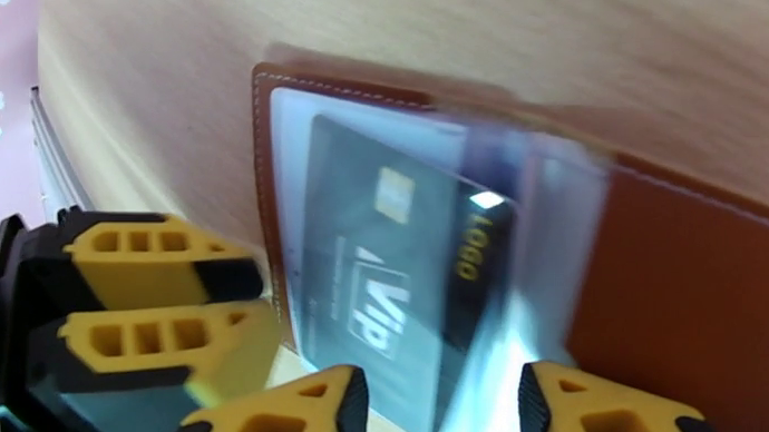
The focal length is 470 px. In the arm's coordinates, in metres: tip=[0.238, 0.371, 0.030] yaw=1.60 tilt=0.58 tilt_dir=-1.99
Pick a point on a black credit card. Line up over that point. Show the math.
Black credit card: at (407, 242)
Where the gripper would land: (469, 361)
Error right in the image ≈ -0.015 m
Error up in the image ≈ 0.027 m
Image right, in the arm's axes = (cos(yaw), sin(yaw)) = (cos(1.60), sin(1.60)) = (-0.029, 1.000)
Image up, in the arm's axes = (-sin(yaw), cos(yaw)) = (-1.000, -0.029)
Move = error right × image right + error up × image up = -0.015 × (-0.029, 1.000) + 0.027 × (-1.000, -0.029) = (-0.027, -0.016) m
Goal = tip + move = (0.238, 0.371) + (-0.027, -0.016) = (0.211, 0.355) m
Length of the move = √((-0.027)² + (-0.016)²) = 0.031 m
Lined up before moving (within 0.02 m)? 0.031 ≥ 0.02, so no
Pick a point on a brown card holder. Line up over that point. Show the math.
Brown card holder: at (722, 305)
Where the gripper would land: (469, 361)
Error right in the image ≈ 0.049 m
Error up in the image ≈ 0.027 m
Image right, in the arm's axes = (cos(yaw), sin(yaw)) = (cos(1.60), sin(1.60)) = (-0.029, 1.000)
Image up, in the arm's axes = (-sin(yaw), cos(yaw)) = (-1.000, -0.029)
Move = error right × image right + error up × image up = 0.049 × (-0.029, 1.000) + 0.027 × (-1.000, -0.029) = (-0.028, 0.048) m
Goal = tip + move = (0.238, 0.371) + (-0.028, 0.048) = (0.210, 0.419) m
Length of the move = √((-0.028)² + 0.048²) = 0.056 m
Lined up before moving (within 0.02 m)? 0.056 ≥ 0.02, so no
